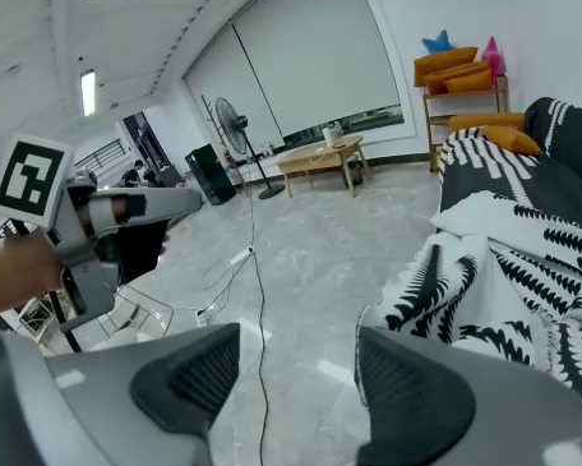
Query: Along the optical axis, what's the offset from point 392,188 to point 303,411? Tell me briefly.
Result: Approximately -0.97m.
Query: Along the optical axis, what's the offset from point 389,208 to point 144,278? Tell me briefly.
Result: Approximately 0.64m.
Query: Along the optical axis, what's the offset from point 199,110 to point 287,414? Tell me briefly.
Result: Approximately -2.57m.
